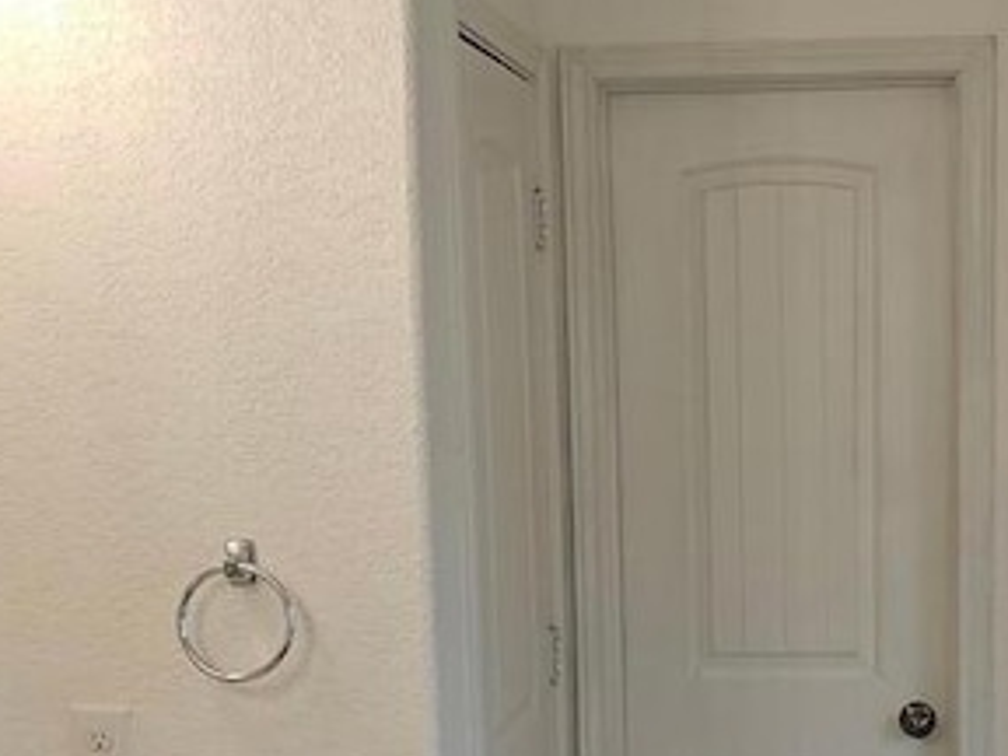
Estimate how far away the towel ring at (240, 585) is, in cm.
244.9
